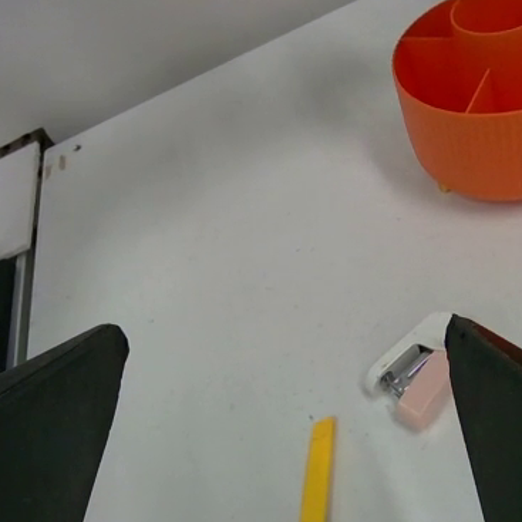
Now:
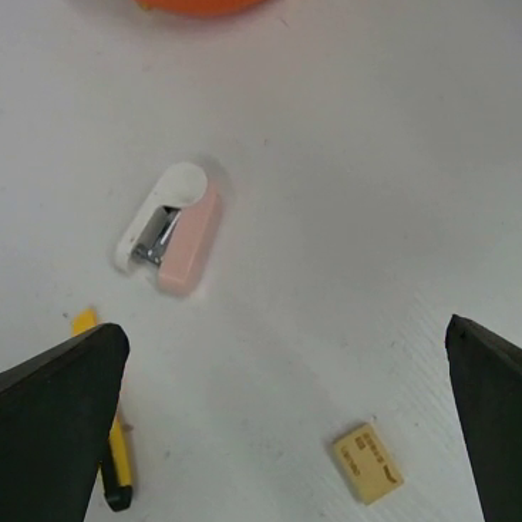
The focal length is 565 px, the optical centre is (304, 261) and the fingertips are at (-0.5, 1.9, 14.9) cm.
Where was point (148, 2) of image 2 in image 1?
[447, 184]
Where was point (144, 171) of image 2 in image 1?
[410, 315]
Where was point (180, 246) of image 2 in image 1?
[423, 382]
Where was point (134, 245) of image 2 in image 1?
[384, 371]
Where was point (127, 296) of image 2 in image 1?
[366, 416]
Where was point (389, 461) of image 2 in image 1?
out of view
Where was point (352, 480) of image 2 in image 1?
out of view
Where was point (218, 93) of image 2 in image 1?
[491, 264]
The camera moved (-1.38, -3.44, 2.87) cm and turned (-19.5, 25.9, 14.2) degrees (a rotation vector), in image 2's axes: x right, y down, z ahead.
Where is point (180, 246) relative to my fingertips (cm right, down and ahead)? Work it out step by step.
Match in image 1: (423, 382)
Lens distortion: small
Corrected for the turn = (423, 382) rotated by (19.5, -25.9, -14.2) degrees = (165, 186)
Parallax in y = 186 - 246 = -60 px
Pixels from centre = 186 - 261 = -75 px
Depth = (focal length * move down - pixels from centre * move ahead) / parallax = (565 * (-3.44) - (-75) * 2.87) / (-60) = (-1943.6 - (-215.25)) / (-60) = -1728.35 / (-60) = 28.8 cm
Right of the camera = (x - centre x) * depth / focal length = (180 - 304) * 28.8 / 565 = -6.3 cm
Down from the camera = (y - centre y) * depth / focal length = (246 - 261) * 28.8 / 565 = -0.8 cm
From the fingertips = (right, down, depth) - fingertips = (-6.3, -0.8, 28.8) - (-0.5, 1.9, 14.9) = (-5.8, -2.7, 13.9) cm
Would the fingertips close on that exact spot? no
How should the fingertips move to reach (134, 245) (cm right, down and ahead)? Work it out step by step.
Match in image 1: (384, 371)
Lens distortion: small
Corrected for the turn = (384, 371) rotated by (19.5, -25.9, -14.2) degrees = (123, 185)
Parallax in y = 185 - 245 = -60 px
Pixels from centre = 185 - 261 = -76 px
Depth = (focal length * move down - pixels from centre * move ahead) / parallax = (565 * (-3.44) - (-76) * 2.87) / (-60) = (-1943.6 - (-218.12)) / (-60) = -1725.48 / (-60) = 28.8 cm
Right of the camera = (x - centre x) * depth / focal length = (134 - 304) * 28.8 / 565 = -8.7 cm
Down from the camera = (y - centre y) * depth / focal length = (245 - 261) * 28.8 / 565 = -0.8 cm
From the fingertips = (right, down, depth) - fingertips = (-8.7, -0.8, 28.8) - (-0.5, 1.9, 14.9) = (-8.2, -2.7, 13.9) cm
Would the fingertips close on that exact spot? no
